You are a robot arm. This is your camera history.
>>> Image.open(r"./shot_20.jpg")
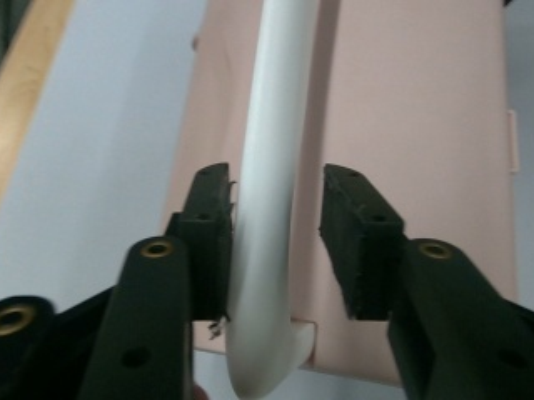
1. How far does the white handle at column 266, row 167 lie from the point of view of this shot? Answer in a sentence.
The scene depth at the white handle at column 266, row 167 is 9.9 cm.
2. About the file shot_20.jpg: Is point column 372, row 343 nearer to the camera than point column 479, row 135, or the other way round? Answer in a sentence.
Measured from the camera, the closer of point column 479, row 135 and point column 372, row 343 is point column 372, row 343.
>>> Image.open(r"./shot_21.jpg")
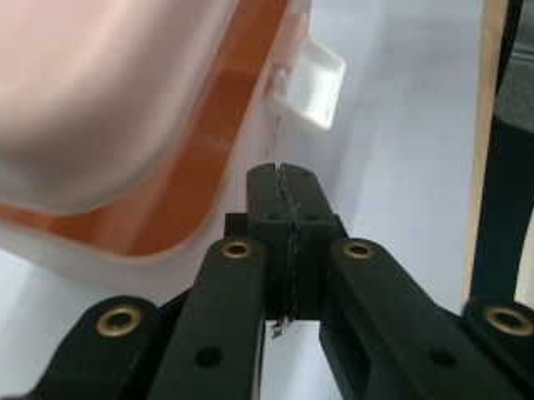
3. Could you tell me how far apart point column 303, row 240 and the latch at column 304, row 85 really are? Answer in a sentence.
The direct distance between point column 303, row 240 and the latch at column 304, row 85 works out to 10.7 cm.
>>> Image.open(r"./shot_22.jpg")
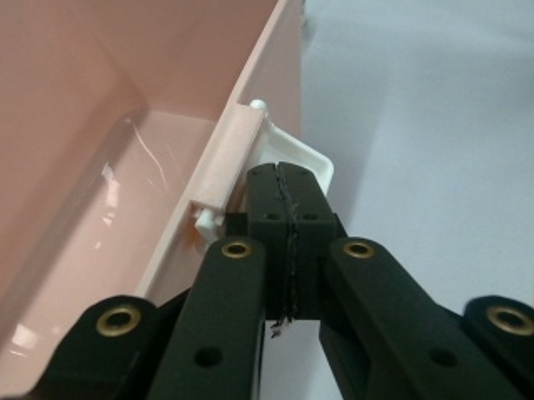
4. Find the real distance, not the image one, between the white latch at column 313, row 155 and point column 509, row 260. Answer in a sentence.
The vector from the white latch at column 313, row 155 to point column 509, row 260 has a length of 15.8 cm.
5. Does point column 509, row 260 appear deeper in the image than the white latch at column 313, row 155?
Yep.
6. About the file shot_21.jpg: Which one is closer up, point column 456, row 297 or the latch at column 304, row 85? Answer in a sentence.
Out of point column 456, row 297 and the latch at column 304, row 85, closest to the camera is the latch at column 304, row 85.
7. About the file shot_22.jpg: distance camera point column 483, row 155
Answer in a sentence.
The depth of point column 483, row 155 is 23.3 cm.
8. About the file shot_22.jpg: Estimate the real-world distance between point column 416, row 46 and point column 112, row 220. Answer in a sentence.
The actual distance between point column 416, row 46 and point column 112, row 220 is close to 26.0 cm.
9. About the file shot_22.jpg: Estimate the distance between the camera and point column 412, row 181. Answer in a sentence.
From the look of it, point column 412, row 181 is 22.9 cm from the camera.
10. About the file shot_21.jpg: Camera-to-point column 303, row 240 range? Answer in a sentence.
The camera's distance to point column 303, row 240 comes out to 8.3 cm.
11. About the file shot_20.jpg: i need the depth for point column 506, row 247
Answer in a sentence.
Seen from the camera, point column 506, row 247 lies at a depth of 14.6 cm.
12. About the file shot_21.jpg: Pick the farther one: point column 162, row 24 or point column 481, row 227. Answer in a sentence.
Between point column 162, row 24 and point column 481, row 227, the one lying at greater depth is point column 481, row 227.
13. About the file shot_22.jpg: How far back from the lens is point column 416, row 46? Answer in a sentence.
Seen from the camera, point column 416, row 46 lies at a depth of 28.4 cm.
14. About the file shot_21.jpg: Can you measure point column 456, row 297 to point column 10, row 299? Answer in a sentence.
The actual distance between point column 456, row 297 and point column 10, row 299 is close to 28.9 cm.
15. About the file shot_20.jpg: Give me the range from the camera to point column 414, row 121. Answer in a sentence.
The z-distance from the camera to point column 414, row 121 is 16.8 cm.
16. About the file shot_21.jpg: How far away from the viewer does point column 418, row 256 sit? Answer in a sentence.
The distance from the camera to point column 418, row 256 is 24.4 cm.
